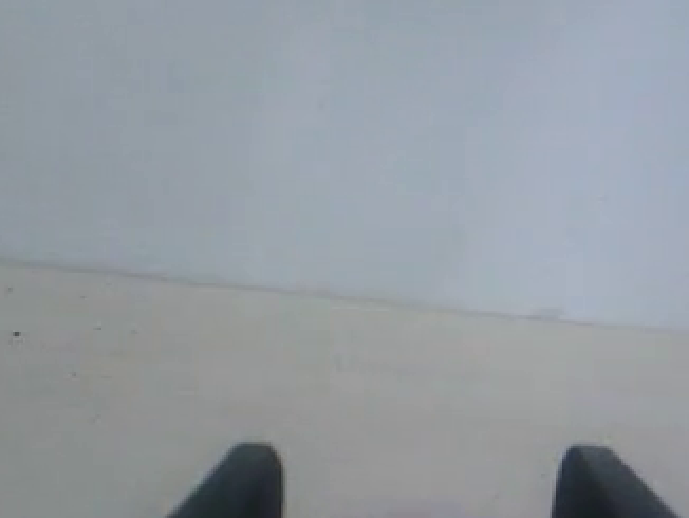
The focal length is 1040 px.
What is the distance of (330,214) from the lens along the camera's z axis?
1.712 ft

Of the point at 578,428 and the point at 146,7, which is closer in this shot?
the point at 146,7

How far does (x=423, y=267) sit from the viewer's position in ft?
1.829

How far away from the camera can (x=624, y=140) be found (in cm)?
52.3

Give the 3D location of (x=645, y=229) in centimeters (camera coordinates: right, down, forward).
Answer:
(16.7, -1.7, 56.6)

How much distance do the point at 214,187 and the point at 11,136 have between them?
90 millimetres

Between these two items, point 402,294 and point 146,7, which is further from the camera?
point 402,294

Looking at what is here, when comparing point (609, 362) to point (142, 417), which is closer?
point (142, 417)

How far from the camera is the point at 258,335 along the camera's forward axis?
53.0 centimetres

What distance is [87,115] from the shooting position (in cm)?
46.1

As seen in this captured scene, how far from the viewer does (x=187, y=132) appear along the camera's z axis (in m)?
0.475

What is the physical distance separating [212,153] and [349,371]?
130 mm

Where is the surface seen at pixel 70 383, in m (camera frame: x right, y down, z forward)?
(-0.119, 0.055, 0.467)

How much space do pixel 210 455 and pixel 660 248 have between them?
281 mm

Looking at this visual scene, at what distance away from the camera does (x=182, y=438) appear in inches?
18.01

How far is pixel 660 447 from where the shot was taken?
54.8 cm

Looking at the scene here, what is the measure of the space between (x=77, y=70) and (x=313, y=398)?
183 millimetres

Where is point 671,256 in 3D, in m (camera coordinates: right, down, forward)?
(0.187, -0.001, 0.583)

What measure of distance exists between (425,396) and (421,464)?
5.1 cm

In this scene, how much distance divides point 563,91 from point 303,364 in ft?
0.607

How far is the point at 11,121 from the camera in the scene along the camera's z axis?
45.6cm
